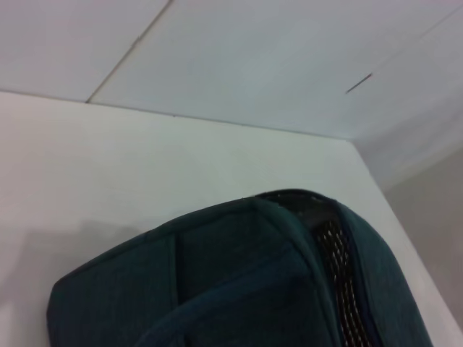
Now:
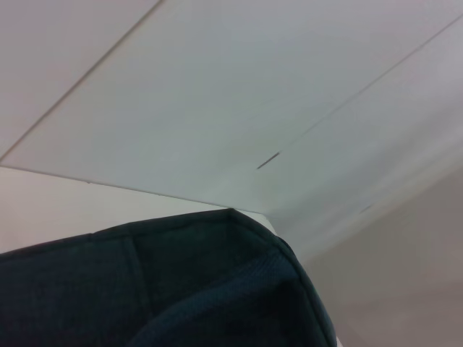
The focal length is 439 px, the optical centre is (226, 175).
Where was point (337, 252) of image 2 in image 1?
[427, 175]
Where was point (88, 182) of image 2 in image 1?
[174, 116]
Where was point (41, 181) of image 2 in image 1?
[131, 118]
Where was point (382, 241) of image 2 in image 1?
out of view
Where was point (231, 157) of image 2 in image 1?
[319, 84]
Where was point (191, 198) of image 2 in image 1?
[274, 127]
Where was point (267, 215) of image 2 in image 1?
[353, 140]
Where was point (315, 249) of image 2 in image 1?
[403, 172]
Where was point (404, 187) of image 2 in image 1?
out of view
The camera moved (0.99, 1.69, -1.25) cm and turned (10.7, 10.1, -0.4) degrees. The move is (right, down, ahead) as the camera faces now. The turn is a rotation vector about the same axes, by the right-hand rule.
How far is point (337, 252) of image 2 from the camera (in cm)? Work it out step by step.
In image 1: (427, 175)
Lens distortion: small
Without the rotation = (427, 175) rotated by (-10.7, -10.1, 0.4) degrees = (342, 257)
Disparity in x = 342 - 337 = 5 px, too small to triangulate
Estimated depth ≈ 166.8 cm
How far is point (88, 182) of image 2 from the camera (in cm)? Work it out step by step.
In image 1: (174, 116)
Lens distortion: small
Without the rotation = (174, 116) rotated by (-10.7, -10.1, 0.4) degrees = (94, 197)
Disparity in y = 197 - 182 = 15 px
Pixels from centre = 197 - 175 = 22 px
Depth = (focal length · move down - pixels from centre · move ahead) / disparity = (439 · 1.69 - 22 · (-1.25)) / 15 = (741.91 - (-27.5)) / 15 = 769.41 / 15 = 51.3 cm
